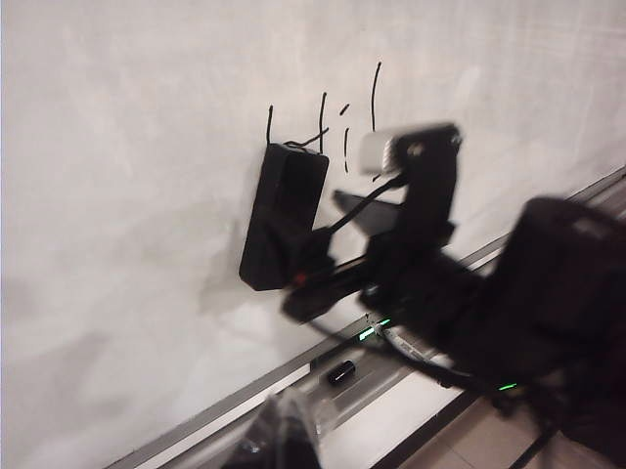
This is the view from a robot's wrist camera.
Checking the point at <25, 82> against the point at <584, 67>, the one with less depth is the point at <25, 82>.
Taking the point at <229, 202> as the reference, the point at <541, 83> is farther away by 21 cm.
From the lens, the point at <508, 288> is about 21 cm away.
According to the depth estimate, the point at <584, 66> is 61 cm from the camera.
